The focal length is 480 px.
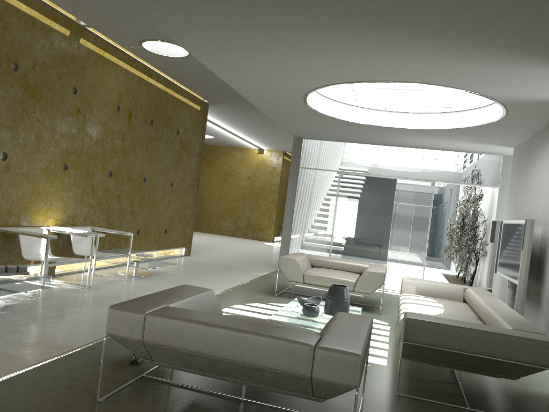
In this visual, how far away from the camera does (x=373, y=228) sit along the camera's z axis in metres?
9.08

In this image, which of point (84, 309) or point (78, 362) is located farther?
point (84, 309)

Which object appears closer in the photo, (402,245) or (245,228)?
(402,245)

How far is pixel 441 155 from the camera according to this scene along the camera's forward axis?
8.85 metres

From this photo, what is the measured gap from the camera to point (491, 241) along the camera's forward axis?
7.30 metres

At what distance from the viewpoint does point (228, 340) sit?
256 centimetres

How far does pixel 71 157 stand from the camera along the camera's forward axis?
6295mm

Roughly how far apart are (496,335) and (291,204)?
21.0ft

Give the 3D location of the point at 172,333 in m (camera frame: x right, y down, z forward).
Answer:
(-0.57, 0.71, 2.65)

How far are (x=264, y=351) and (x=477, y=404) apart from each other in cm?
197

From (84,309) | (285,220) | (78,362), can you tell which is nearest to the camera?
(78,362)

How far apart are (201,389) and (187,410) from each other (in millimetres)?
308

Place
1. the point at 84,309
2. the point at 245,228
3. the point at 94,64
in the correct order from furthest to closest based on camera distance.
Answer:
1. the point at 245,228
2. the point at 94,64
3. the point at 84,309

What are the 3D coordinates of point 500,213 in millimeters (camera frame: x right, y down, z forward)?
(4071, 130, 8565)

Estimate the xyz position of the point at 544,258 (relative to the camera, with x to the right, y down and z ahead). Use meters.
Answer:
(3.12, 0.61, 5.48)

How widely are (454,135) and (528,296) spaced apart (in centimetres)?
266

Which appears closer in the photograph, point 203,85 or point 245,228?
point 203,85

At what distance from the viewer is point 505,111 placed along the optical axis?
5550mm

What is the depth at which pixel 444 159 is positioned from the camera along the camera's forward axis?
8837mm

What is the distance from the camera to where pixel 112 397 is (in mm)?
2870

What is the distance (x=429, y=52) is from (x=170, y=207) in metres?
6.29

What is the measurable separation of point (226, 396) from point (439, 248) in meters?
12.7

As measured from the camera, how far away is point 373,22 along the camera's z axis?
11.5ft
